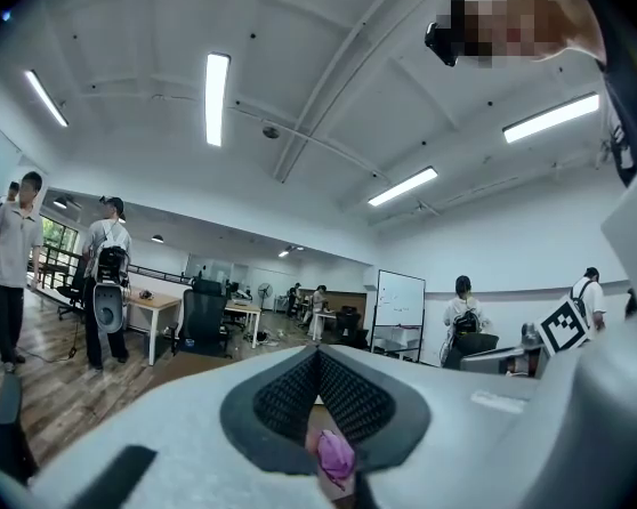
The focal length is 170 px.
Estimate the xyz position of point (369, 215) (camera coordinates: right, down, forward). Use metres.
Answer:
(1.243, -0.970, 4.104)

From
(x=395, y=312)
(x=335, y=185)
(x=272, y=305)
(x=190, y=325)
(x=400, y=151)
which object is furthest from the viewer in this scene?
(x=272, y=305)

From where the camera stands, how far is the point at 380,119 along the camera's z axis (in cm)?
194.5

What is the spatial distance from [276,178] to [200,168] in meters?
1.521

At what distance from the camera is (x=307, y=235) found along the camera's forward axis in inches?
139.40

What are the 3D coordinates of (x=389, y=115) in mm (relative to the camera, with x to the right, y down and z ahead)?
(947, -1844, 1857)

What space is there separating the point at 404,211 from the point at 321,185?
1867 millimetres

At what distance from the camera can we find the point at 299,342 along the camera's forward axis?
3.674m

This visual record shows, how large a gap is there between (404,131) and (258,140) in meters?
2.331

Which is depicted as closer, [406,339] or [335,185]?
[406,339]

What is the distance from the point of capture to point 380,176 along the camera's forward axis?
260.9 centimetres

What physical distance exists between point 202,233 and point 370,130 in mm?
4789

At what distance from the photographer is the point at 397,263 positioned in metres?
3.774

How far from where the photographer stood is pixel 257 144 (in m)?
2.690

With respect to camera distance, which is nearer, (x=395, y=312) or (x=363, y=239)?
(x=395, y=312)

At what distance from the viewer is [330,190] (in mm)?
3613

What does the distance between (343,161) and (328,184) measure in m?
0.724

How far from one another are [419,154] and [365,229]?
7.323 feet

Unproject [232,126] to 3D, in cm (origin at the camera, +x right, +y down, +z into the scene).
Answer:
(-139.8, -213.5, 229.8)

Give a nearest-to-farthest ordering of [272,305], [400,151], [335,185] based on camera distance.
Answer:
[400,151]
[335,185]
[272,305]

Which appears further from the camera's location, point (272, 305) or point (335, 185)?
point (272, 305)

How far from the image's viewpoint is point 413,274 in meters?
3.381

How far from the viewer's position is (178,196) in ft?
8.195
